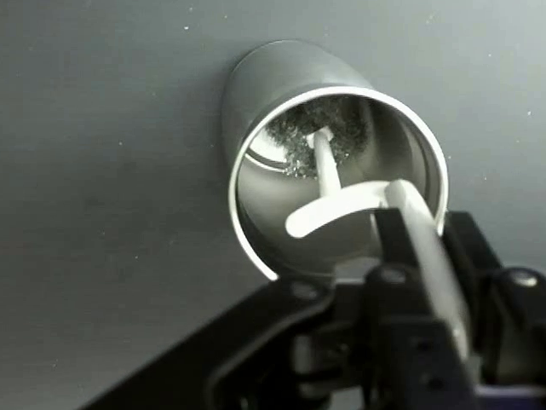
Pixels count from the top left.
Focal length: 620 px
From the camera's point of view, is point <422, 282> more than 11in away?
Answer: No
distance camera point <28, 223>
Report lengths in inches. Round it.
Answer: 19in
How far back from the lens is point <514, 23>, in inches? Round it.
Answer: 18in
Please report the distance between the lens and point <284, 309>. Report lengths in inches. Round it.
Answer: 4in
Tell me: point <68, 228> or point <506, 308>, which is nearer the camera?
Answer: Point <506, 308>
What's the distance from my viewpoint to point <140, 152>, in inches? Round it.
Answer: 18in
